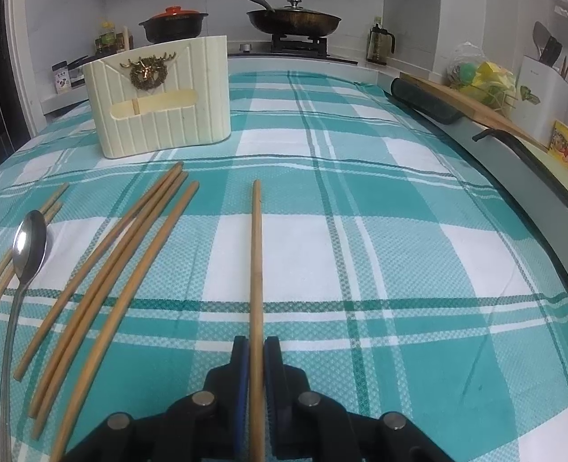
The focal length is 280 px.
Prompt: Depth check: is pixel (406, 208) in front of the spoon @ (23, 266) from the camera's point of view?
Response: No

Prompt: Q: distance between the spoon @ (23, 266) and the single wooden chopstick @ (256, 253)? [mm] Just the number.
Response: 174

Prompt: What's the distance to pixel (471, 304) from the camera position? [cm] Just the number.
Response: 14.6

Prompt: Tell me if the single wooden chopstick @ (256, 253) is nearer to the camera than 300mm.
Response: Yes

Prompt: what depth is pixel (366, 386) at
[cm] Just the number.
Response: 10.8

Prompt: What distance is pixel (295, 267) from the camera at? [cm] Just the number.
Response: 16.0

